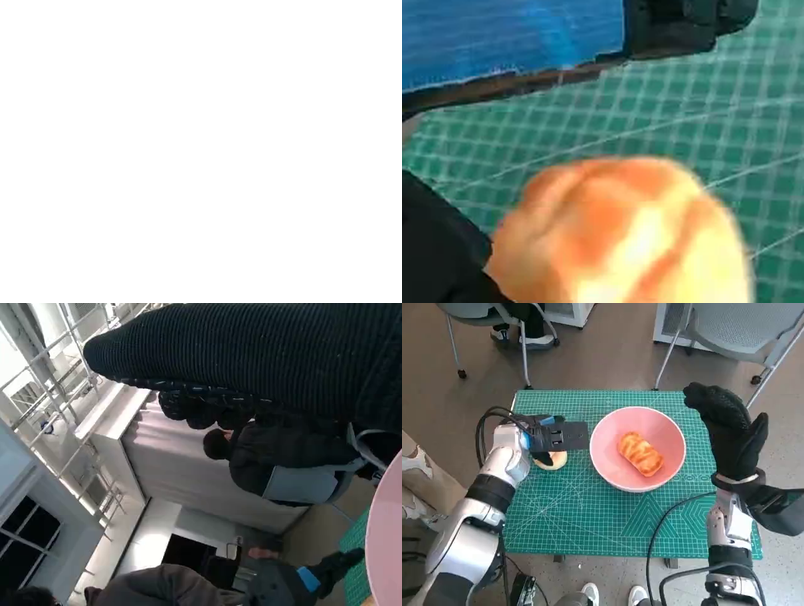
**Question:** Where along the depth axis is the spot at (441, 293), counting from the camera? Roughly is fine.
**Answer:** 9 cm.

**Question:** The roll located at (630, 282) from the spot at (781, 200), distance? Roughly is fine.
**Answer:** 7 cm.

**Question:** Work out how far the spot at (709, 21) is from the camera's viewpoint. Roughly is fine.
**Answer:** 12 cm.

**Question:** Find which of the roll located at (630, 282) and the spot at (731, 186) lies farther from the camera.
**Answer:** The spot at (731, 186).

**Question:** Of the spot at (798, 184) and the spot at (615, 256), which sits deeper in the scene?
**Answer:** The spot at (798, 184).

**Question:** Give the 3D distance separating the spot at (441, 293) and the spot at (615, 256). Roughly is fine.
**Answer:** 7 cm.

